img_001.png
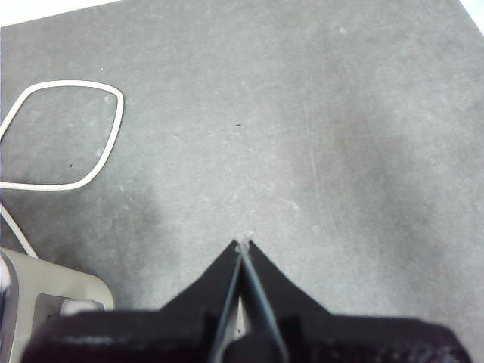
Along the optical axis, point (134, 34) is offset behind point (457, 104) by 7 centimeters.
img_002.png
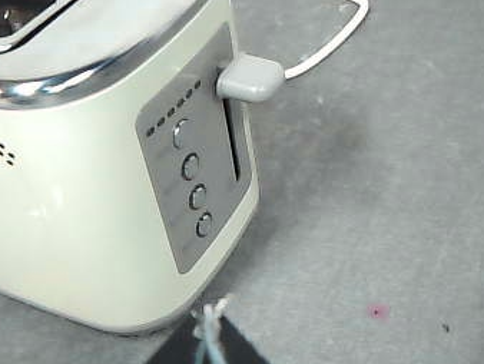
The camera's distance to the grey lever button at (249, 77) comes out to 31 centimeters.
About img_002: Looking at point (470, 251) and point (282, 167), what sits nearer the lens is point (470, 251).
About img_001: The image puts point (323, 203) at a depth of 41 centimeters.
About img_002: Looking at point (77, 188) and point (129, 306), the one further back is point (129, 306).
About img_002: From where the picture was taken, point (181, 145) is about 30 centimeters away.
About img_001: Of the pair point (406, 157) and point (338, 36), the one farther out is point (338, 36).
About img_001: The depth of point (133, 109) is 47 centimeters.
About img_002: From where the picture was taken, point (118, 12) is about 27 centimeters away.
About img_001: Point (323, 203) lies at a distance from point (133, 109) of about 29 centimeters.
